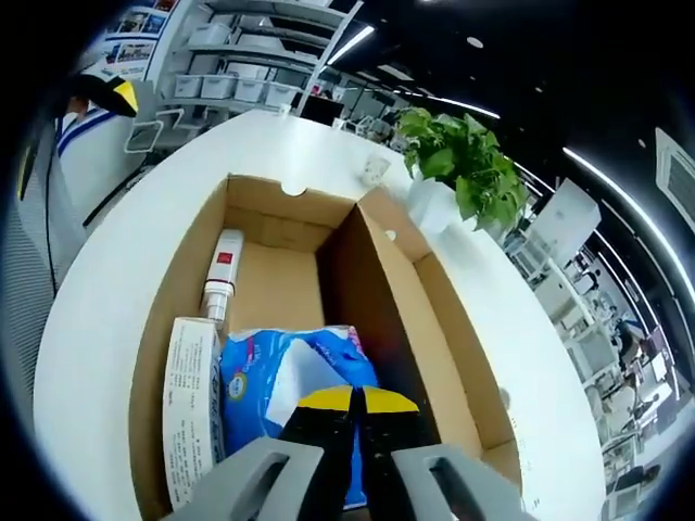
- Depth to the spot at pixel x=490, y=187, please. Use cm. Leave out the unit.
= 41.0
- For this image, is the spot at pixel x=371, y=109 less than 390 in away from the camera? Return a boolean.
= True
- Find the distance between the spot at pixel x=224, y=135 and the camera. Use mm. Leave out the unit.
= 515
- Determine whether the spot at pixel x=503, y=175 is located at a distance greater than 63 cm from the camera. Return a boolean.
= False
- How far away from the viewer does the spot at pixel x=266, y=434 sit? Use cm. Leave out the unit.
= 8.5
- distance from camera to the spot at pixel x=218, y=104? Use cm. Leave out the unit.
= 129.9
